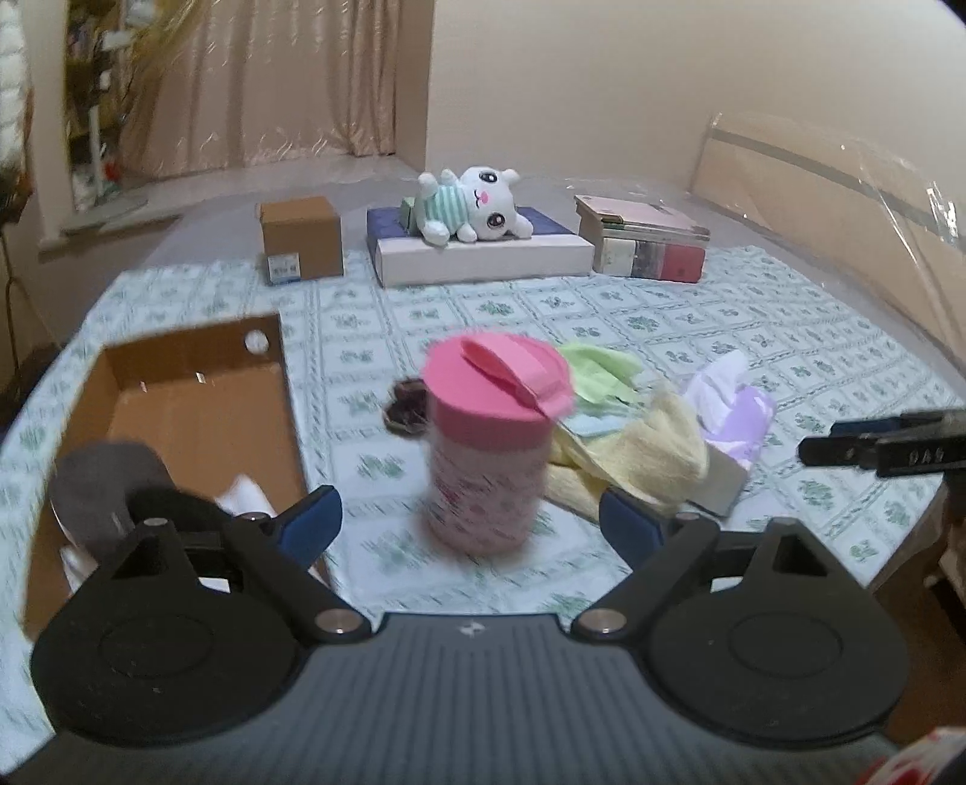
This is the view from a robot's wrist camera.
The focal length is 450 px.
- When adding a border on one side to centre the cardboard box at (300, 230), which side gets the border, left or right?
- left
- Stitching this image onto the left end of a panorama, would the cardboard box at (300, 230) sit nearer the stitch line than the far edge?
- no
